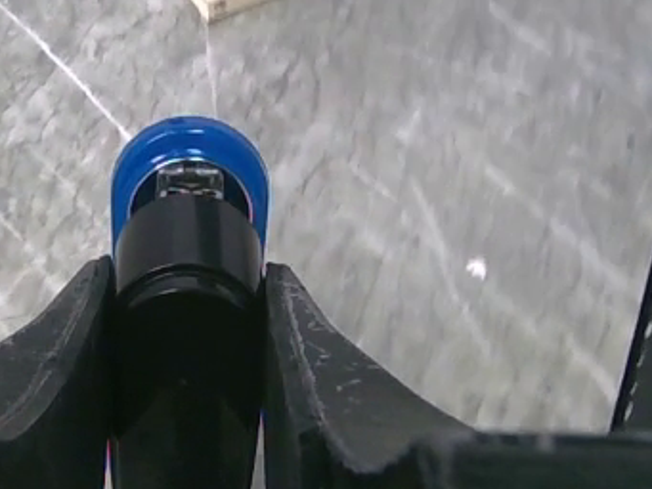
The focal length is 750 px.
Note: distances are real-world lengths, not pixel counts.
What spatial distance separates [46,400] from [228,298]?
0.045 m

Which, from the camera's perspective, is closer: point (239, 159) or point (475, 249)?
point (239, 159)

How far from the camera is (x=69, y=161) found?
1.188 ft

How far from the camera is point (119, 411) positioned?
0.077 meters

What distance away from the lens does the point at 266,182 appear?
177 mm

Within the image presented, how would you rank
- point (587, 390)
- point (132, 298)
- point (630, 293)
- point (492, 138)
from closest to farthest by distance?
point (132, 298) → point (587, 390) → point (630, 293) → point (492, 138)

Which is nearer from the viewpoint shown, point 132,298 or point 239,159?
point 132,298

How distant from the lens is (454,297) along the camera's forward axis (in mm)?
353

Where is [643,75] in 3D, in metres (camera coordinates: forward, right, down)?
(0.433, 0.174, -0.094)

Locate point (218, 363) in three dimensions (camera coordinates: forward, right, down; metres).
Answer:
(0.094, -0.014, 0.015)

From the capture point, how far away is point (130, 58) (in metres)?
0.398

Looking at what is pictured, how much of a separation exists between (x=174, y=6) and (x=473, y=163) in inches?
7.50

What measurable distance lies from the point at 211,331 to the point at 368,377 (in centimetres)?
2.6

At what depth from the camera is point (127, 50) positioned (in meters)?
0.400

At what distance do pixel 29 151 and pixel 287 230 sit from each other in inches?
5.40

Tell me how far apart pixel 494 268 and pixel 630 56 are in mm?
167

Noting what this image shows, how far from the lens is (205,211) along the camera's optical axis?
13.6 centimetres

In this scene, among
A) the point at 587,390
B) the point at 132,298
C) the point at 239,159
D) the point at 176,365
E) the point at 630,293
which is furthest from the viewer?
the point at 630,293

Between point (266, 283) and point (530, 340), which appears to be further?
point (530, 340)

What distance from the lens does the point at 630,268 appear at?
0.372 meters

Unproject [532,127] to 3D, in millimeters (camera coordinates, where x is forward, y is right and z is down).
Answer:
(406, 107, -62)

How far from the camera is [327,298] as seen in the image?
13.57 inches

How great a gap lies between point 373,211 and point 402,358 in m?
0.074
